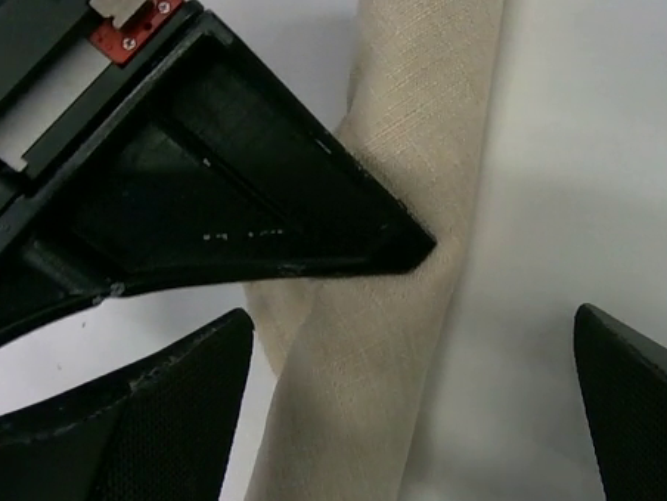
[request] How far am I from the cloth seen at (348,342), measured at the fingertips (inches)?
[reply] Roughly 0.8 inches.
